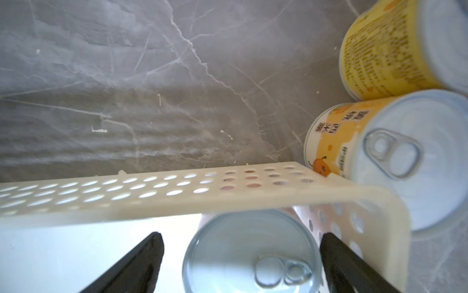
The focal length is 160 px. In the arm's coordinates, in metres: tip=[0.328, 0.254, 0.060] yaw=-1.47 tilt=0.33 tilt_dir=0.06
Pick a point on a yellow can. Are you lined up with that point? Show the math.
Yellow can: at (385, 50)
Going straight down, the gripper lands at: (239, 241)
Error right in the picture ≈ 0.084 m
Error up in the picture ≈ 0.103 m
Picture right, in the arm's axes = (cos(yaw), sin(yaw)) = (cos(-1.47), sin(-1.47)) = (0.101, -0.995)
Picture up, in the arm's axes = (-sin(yaw), cos(yaw)) = (0.995, 0.101)
Move = error right × picture right + error up × picture up = 0.084 × (0.101, -0.995) + 0.103 × (0.995, 0.101) = (0.111, -0.073) m
Target = tip + move = (0.328, 0.254) + (0.111, -0.073) = (0.439, 0.181) m
Distance to move = √(0.111² + (-0.073)²) = 0.133 m
Lined up (within 0.02 m)? 0.133 ≥ 0.02, so no
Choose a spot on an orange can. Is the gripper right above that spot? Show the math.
Orange can: at (379, 162)
Going straight down, the gripper lands at: (239, 241)
Error right in the picture ≈ 0.073 m
Error up in the picture ≈ 0.045 m
Picture right, in the arm's axes = (cos(yaw), sin(yaw)) = (cos(-1.47), sin(-1.47)) = (0.101, -0.995)
Picture up, in the arm's axes = (-sin(yaw), cos(yaw)) = (0.995, 0.101)
Move = error right × picture right + error up × picture up = 0.073 × (0.101, -0.995) + 0.045 × (0.995, 0.101) = (0.052, -0.068) m
Target = tip + move = (0.328, 0.254) + (0.052, -0.068) = (0.380, 0.186) m
Distance to move = √(0.052² + (-0.068)²) = 0.086 m
Lined up (within 0.02 m)? 0.086 ≥ 0.02, so no
